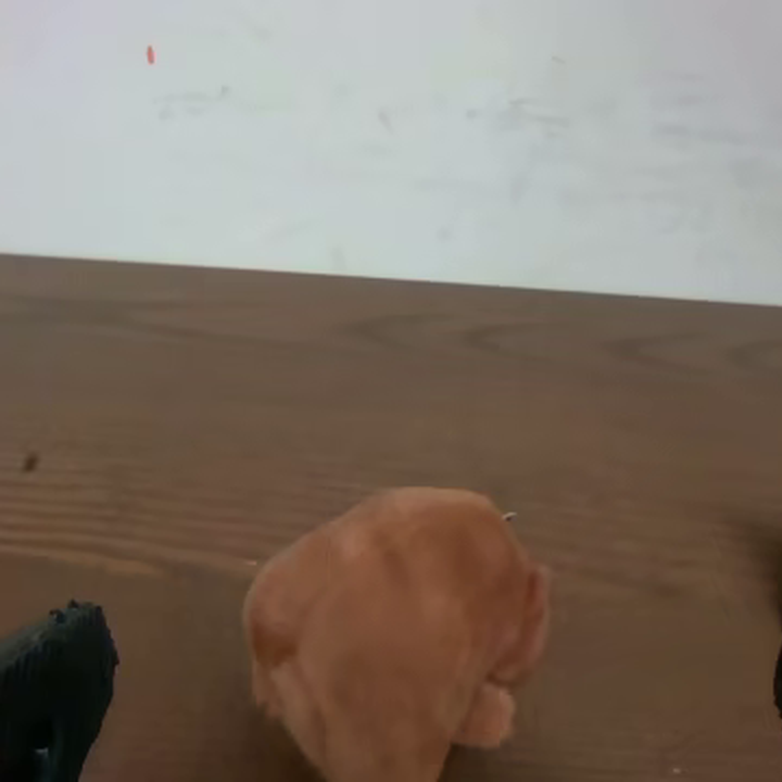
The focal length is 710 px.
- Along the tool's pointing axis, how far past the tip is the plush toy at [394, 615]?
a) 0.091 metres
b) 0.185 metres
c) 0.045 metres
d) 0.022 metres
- a
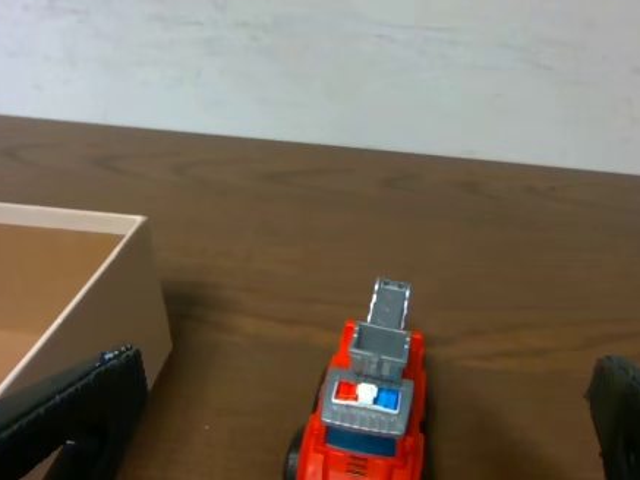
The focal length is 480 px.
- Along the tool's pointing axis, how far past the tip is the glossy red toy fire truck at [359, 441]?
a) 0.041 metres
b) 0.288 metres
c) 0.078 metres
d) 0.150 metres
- c
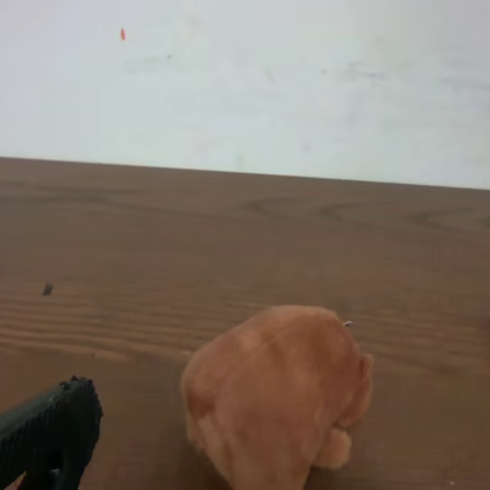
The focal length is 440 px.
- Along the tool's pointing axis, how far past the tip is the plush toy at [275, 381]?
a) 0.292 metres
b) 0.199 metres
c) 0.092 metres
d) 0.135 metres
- c
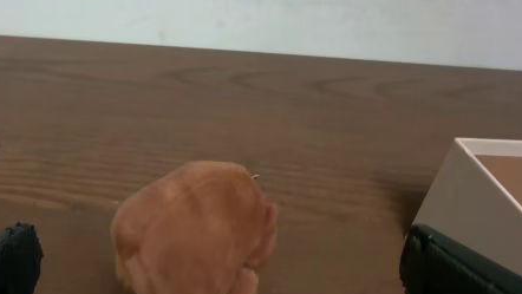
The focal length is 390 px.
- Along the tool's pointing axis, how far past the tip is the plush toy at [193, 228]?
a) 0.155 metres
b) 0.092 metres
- b
